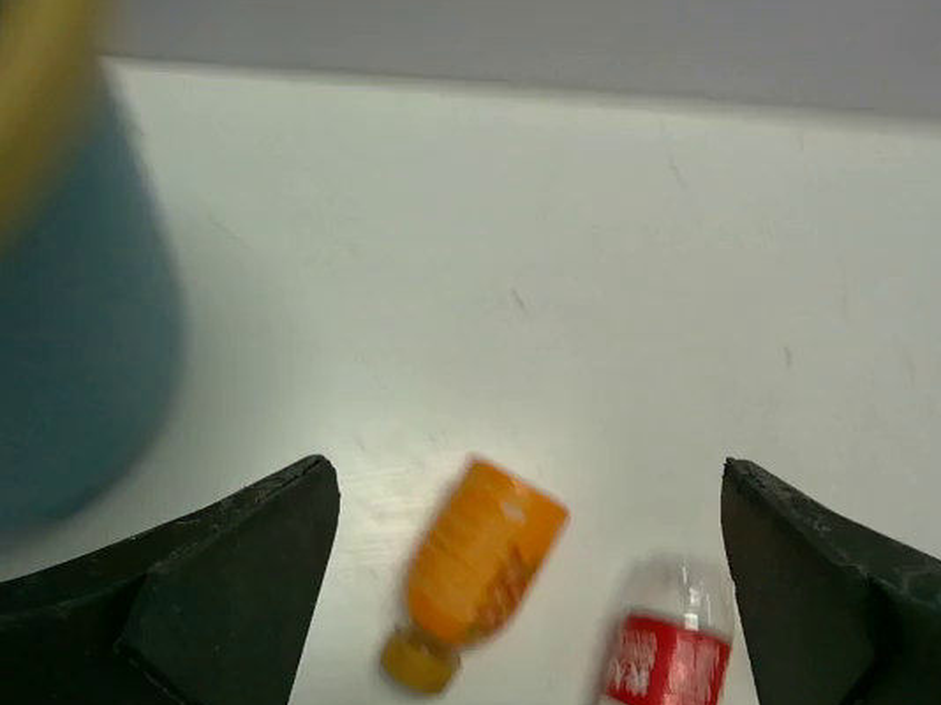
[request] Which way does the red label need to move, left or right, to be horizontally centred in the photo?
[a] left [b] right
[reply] [a]
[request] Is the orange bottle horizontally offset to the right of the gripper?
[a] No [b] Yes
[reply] [a]
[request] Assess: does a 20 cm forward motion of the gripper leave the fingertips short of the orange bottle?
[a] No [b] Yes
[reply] [a]
